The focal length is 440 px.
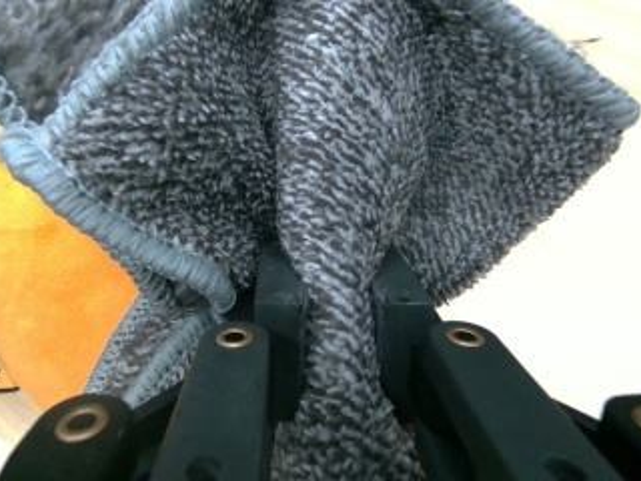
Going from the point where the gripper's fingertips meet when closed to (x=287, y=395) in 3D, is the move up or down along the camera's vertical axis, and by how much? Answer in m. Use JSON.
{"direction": "down", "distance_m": 0.020}

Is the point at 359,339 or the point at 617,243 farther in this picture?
the point at 617,243

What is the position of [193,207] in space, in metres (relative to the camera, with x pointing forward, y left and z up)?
(0.083, 0.025, 0.006)

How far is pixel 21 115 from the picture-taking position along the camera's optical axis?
2.86 inches

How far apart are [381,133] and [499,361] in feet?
0.146

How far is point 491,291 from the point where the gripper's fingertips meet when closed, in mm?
107

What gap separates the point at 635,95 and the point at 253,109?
238mm

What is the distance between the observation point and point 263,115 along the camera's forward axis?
0.088 metres

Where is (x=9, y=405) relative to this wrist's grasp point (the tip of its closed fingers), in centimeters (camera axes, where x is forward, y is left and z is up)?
(5.8, 12.9, -6.3)

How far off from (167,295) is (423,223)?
5.8 cm

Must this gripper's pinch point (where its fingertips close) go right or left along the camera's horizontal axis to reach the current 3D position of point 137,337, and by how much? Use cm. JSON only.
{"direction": "left", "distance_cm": 3.8}

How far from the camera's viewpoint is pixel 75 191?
7.1 cm

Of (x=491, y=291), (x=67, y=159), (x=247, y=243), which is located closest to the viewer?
(x=67, y=159)

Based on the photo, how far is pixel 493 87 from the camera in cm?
8.7

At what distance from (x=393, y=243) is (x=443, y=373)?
0.037 metres

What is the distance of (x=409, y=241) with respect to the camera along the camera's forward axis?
0.328 ft

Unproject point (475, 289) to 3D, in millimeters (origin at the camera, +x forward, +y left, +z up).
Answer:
(191, -66, -21)

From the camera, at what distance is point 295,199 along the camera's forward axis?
0.081 metres

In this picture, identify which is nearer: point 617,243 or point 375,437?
point 375,437

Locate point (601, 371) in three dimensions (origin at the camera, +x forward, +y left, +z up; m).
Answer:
(0.175, -0.108, -0.050)

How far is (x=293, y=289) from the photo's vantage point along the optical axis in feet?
0.255

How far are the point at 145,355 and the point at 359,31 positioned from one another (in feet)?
0.252

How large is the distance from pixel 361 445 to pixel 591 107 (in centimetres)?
7.3

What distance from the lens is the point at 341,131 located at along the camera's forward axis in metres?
0.081

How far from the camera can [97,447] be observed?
0.051 metres

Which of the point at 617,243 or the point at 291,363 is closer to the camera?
the point at 291,363

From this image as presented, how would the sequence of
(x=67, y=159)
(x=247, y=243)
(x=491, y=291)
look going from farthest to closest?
(x=491, y=291) > (x=247, y=243) > (x=67, y=159)
